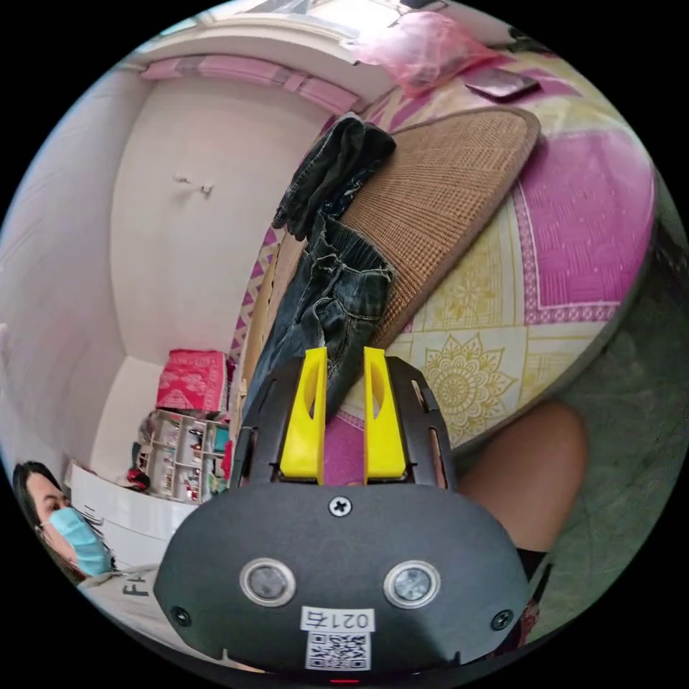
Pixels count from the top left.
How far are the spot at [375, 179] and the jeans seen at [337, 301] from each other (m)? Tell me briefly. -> Roughly 0.33 metres in a straight line.
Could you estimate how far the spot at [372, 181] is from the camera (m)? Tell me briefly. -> The camera is 0.37 metres from the spot at [372, 181].
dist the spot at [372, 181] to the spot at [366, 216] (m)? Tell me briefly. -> About 0.12 metres apart.
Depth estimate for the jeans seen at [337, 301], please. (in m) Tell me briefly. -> About 0.30 metres.
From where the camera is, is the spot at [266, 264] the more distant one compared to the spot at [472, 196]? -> Yes
